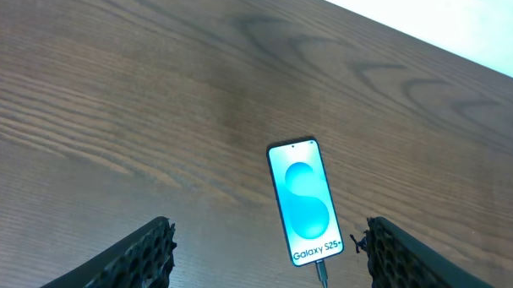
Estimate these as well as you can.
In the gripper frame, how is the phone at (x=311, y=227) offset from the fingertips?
Right by 5.7cm, down by 19.3cm, forward by 20.0cm
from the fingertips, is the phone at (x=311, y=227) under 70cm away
Yes
